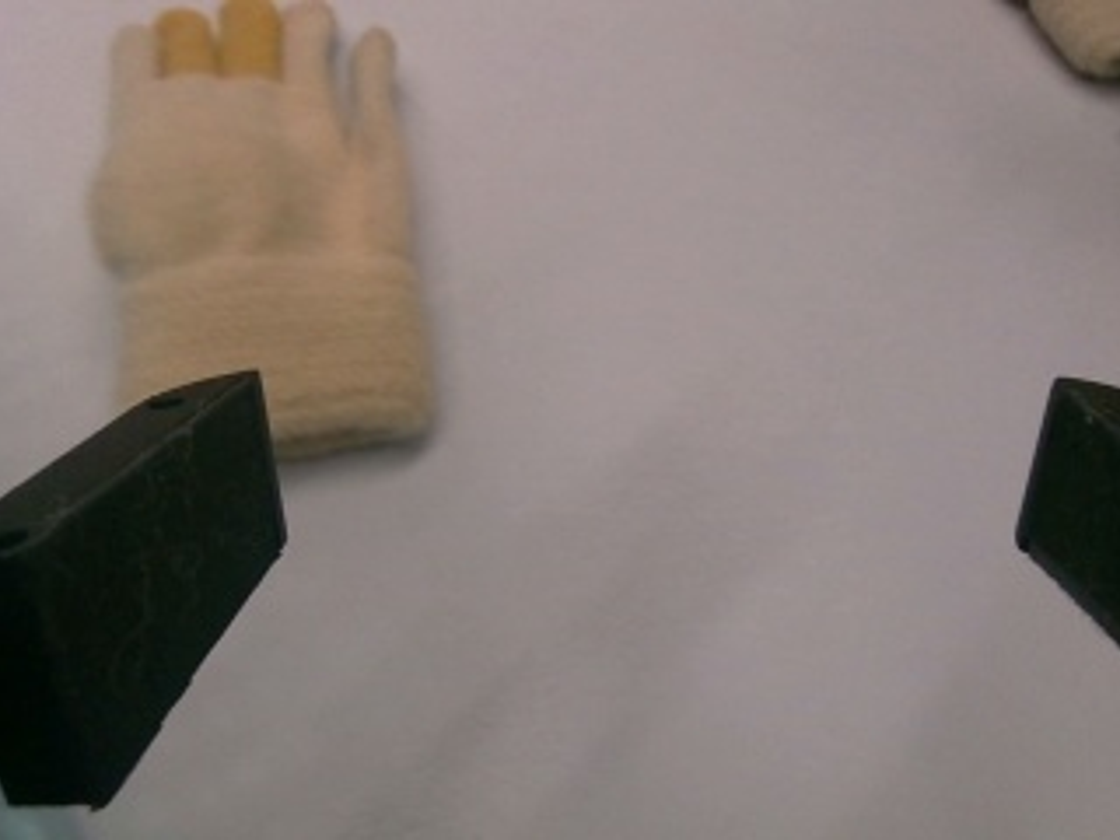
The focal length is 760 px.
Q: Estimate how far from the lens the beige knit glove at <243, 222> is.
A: 19.7 centimetres
